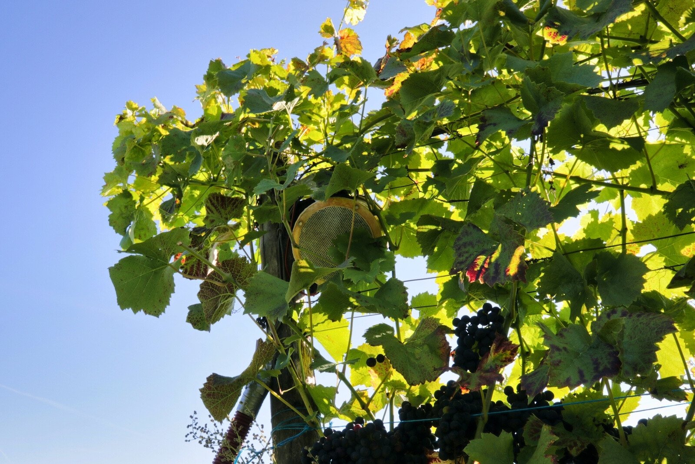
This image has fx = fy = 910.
Tell me the distance from the viewpoint to the green grape leaf at (148, 272). (in feet) Answer in JSON. Answer: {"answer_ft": 6.3}
Give me the depth of the bunch of dark grapes at (528, 410). (in feet) Answer in JSON. Answer: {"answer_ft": 5.7}
Straight-line distance, the grape cluster at (476, 336) to the green grape leaf at (148, 272) in feet? Answer in JSON. Answer: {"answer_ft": 2.3}
depth of the grape cluster at (476, 336)
(in feet) Answer in JSON. Answer: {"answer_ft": 5.9}
